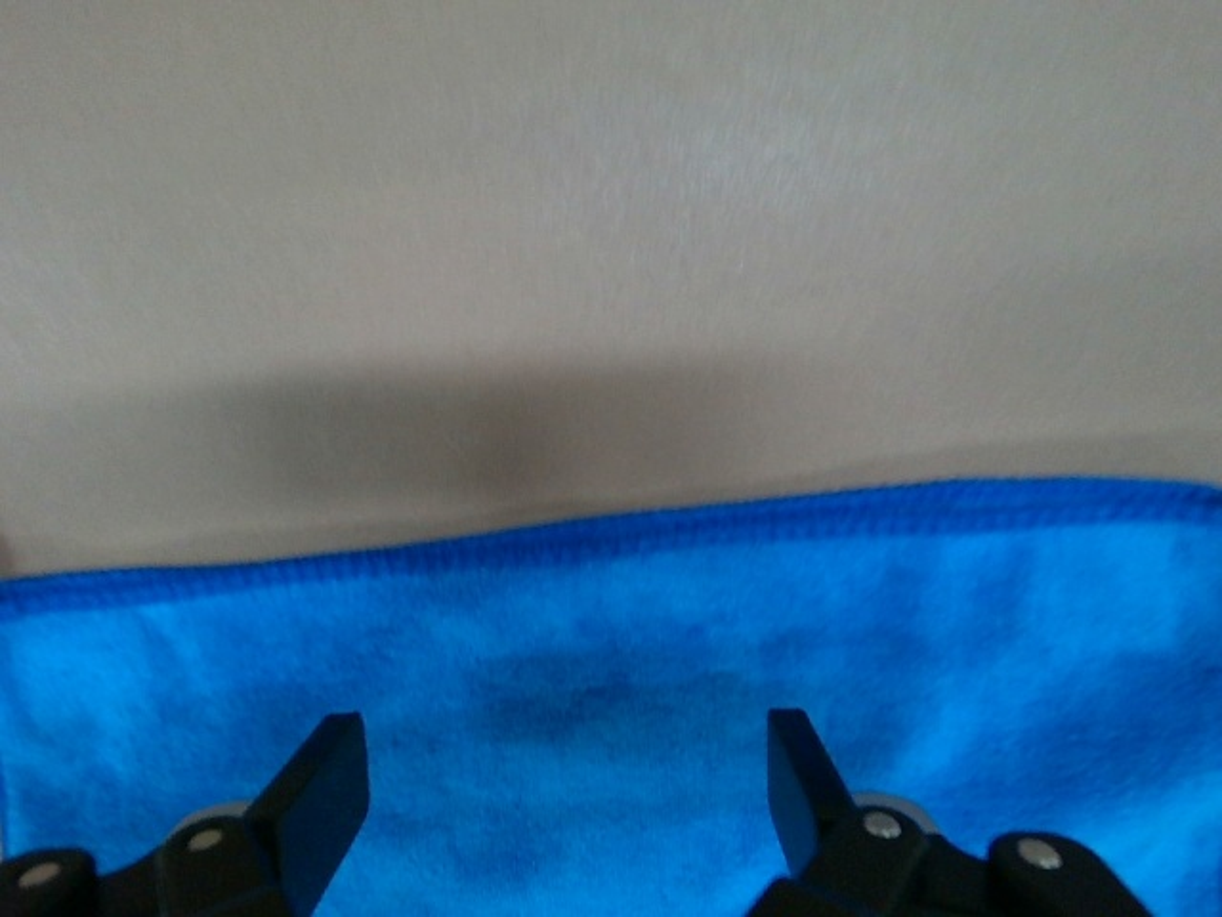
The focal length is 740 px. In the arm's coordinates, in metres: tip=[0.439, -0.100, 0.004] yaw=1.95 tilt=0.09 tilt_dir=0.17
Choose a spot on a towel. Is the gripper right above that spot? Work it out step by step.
Towel: pixel (631, 631)
Where the gripper would land: (570, 707)
Error right in the picture ≈ 0.015 m
Error up in the picture ≈ 0.019 m
Picture right, in the arm's axes = (cos(yaw), sin(yaw)) = (cos(1.95), sin(1.95)) = (-0.370, 0.929)
Picture up, in the arm's axes = (-sin(yaw), cos(yaw)) = (-0.929, -0.370)
Move = error right * picture right + error up * picture up = 0.015 * (-0.370, 0.929) + 0.019 * (-0.929, -0.370) = (-0.023, 0.007) m
New position = tip + move = (0.439, -0.100) + (-0.023, 0.007) = (0.416, -0.093) m
Distance to move = sqrt((-0.023)^2 + 0.007^2) = 0.024 m
Lined up (within 0.02 m)? 0.024 >= 0.02, so no
